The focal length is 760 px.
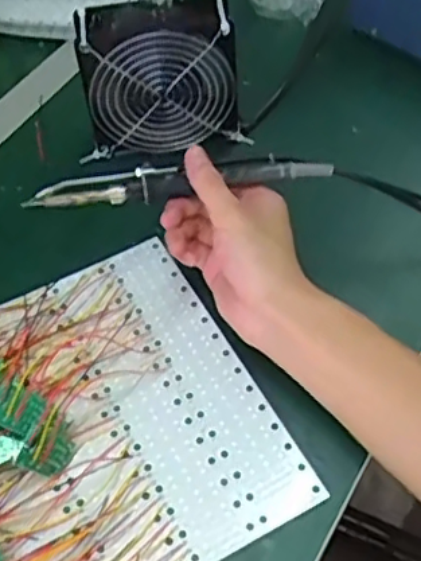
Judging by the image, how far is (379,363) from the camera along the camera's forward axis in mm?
452

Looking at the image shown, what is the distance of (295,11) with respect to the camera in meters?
0.76

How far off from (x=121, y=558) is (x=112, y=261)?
8.81 inches

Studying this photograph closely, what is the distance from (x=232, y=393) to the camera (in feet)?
1.64

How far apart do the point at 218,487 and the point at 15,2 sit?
57.0 centimetres

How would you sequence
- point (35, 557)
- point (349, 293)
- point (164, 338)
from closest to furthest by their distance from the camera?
point (35, 557) < point (164, 338) < point (349, 293)

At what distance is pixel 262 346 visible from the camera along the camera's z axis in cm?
49.4

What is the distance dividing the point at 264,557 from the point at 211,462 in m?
0.07

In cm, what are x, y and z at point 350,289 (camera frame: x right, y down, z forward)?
(11.7, 0.8, 63.3)

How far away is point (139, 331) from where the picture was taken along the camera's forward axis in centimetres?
53.5

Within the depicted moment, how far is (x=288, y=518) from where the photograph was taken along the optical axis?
44.8 centimetres

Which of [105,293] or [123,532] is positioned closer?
[123,532]

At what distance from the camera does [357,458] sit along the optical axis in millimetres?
475

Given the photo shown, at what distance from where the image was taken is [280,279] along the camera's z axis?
475 millimetres

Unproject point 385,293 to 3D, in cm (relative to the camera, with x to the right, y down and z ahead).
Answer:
(14.4, 1.1, 62.4)

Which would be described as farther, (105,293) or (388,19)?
(388,19)

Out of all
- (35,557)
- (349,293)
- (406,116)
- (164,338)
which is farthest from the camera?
(406,116)

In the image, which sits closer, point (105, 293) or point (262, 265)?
point (262, 265)

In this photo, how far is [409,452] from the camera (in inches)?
17.13

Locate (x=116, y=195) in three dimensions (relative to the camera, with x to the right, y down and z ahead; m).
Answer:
(-0.064, -0.058, 0.519)

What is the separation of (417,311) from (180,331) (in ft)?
0.69

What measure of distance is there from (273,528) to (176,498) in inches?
2.39

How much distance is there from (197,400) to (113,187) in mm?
155
